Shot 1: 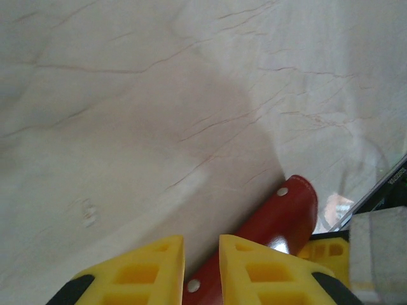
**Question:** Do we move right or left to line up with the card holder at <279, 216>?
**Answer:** Right.

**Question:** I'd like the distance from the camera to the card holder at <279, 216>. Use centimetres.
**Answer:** About 15 cm.

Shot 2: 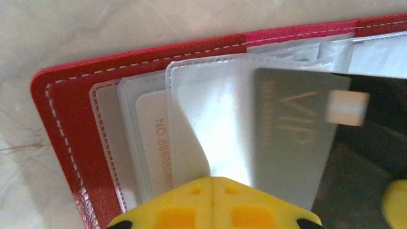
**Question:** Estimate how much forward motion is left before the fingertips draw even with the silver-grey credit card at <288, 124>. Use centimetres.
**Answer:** About 1 cm.

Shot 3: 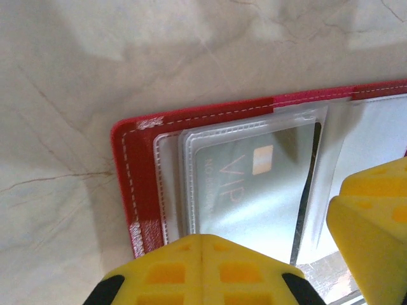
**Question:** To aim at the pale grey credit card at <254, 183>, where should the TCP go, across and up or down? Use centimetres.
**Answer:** Right: 2 cm / up: 2 cm.

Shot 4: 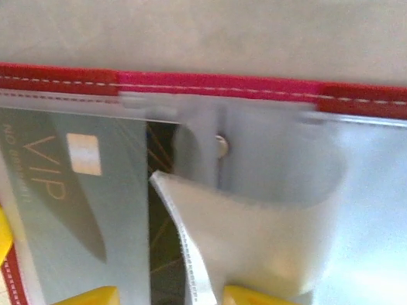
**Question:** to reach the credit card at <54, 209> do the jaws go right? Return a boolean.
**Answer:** False

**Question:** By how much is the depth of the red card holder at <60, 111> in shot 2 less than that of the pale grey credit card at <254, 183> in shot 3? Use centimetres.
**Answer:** 3 cm.

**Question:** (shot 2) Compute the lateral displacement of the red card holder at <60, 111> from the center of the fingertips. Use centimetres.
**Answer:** Left: 4 cm.

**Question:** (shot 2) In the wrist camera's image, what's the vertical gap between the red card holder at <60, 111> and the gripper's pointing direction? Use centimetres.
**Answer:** Up: 4 cm.

